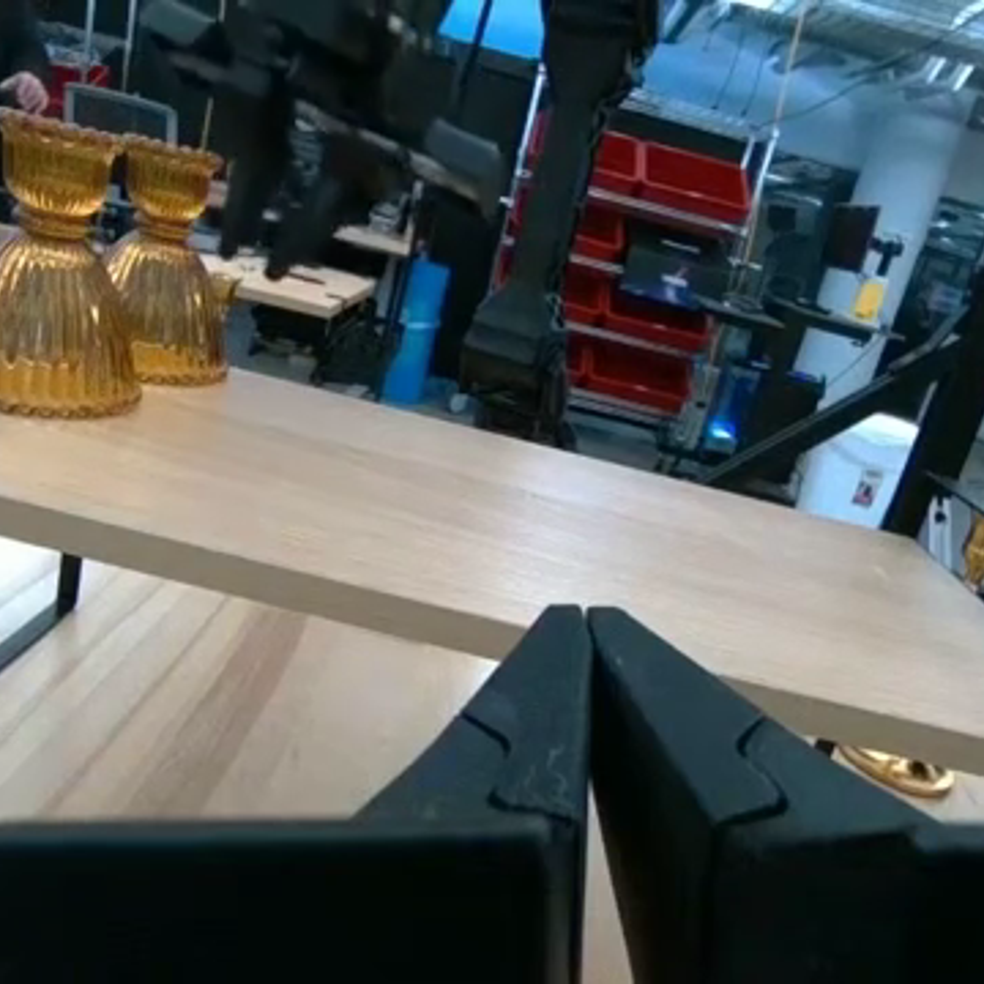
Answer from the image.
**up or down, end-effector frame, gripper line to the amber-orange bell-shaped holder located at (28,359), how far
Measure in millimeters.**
up by 1 mm

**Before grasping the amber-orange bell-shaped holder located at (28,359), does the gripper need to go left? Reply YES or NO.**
YES

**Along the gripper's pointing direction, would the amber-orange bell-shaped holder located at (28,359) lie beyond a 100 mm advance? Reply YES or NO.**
YES

